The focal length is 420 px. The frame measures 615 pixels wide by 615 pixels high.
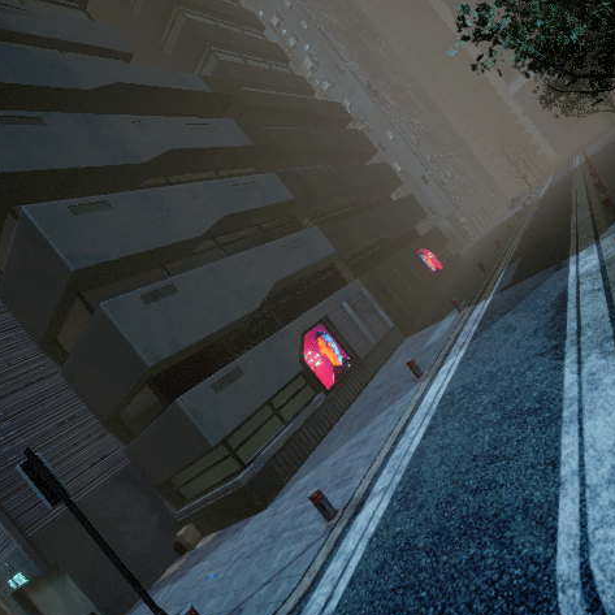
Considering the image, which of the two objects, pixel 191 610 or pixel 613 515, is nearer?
pixel 613 515

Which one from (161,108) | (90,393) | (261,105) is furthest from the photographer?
(261,105)

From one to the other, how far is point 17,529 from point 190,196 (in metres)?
10.5

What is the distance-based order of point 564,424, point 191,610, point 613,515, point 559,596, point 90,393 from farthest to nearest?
point 90,393, point 191,610, point 564,424, point 613,515, point 559,596

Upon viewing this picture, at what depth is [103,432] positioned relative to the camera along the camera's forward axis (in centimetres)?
1304

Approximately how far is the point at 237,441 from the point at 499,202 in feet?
228

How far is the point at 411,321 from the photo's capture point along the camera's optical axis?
63.9ft

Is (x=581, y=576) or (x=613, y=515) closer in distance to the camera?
(x=581, y=576)

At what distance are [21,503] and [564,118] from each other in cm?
9506

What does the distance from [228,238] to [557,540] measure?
50.3 ft

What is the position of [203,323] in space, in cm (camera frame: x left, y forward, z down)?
(291, 1229, 46)

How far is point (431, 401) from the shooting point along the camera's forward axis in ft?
28.6

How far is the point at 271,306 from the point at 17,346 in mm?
7830

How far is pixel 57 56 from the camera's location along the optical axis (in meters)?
14.6

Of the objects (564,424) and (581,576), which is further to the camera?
(564,424)

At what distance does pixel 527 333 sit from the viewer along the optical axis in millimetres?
8125

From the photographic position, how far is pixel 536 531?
354cm

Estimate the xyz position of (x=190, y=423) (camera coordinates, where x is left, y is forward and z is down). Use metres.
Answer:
(2.86, 10.66, 2.90)

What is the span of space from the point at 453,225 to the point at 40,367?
1635 inches

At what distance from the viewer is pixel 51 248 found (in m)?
11.0

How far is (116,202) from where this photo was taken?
42.0 feet

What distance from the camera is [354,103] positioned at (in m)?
46.0

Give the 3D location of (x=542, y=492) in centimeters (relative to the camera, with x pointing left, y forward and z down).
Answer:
(-238, 391, 186)
